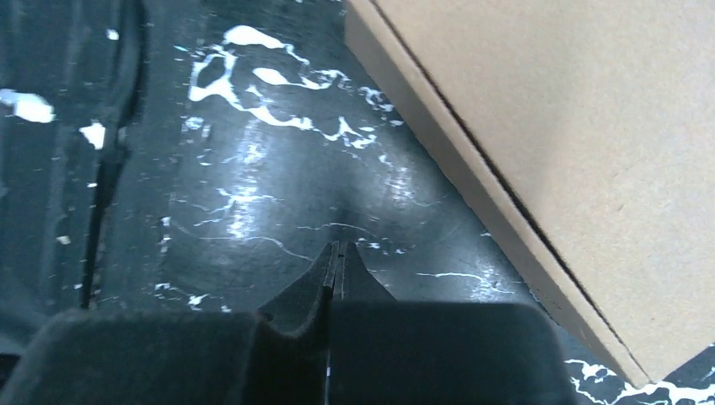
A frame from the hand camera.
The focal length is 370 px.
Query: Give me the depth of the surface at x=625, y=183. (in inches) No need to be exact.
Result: Approximately 5 inches
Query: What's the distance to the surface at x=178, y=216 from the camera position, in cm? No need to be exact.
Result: Approximately 18 centimetres
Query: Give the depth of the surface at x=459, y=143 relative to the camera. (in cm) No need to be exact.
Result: Approximately 12 centimetres
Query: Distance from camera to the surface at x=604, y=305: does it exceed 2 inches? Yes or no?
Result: Yes
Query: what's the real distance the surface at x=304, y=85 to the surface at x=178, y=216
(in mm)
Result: Approximately 90 millimetres
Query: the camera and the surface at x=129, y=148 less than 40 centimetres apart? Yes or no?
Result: Yes
